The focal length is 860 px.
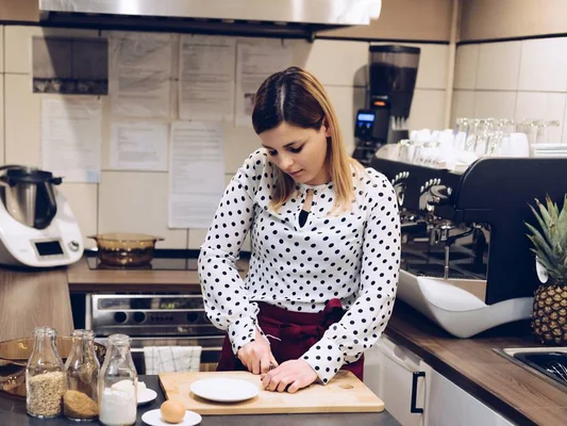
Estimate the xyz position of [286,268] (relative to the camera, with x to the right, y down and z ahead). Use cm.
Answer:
(1, 13, 196)

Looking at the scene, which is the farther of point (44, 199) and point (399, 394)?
point (44, 199)

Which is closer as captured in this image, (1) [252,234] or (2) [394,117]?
(1) [252,234]

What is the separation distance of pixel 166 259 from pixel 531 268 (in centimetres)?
143

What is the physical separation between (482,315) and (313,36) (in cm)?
139

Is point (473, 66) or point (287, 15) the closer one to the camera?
point (287, 15)

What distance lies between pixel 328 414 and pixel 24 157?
1.87 meters

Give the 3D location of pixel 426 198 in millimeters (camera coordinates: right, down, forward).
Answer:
(391, -39, 2353)

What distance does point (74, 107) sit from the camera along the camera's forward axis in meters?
3.07

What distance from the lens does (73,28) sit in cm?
303

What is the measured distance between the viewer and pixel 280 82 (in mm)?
1819

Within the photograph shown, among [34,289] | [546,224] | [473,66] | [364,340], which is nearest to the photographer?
[364,340]

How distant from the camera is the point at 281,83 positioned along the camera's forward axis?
182 centimetres

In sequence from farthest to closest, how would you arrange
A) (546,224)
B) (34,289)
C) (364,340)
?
1. (34,289)
2. (546,224)
3. (364,340)

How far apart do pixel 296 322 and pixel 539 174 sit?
0.76m

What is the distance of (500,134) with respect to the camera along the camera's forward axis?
231cm

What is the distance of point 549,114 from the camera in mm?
2614

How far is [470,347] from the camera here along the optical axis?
7.17 ft

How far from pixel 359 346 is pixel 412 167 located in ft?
2.54

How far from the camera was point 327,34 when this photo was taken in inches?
126

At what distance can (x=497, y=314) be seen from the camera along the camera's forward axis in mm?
2238

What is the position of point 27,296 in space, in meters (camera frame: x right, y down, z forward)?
(-0.75, 0.24, 2.50)

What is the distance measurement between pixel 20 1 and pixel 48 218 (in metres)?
0.77
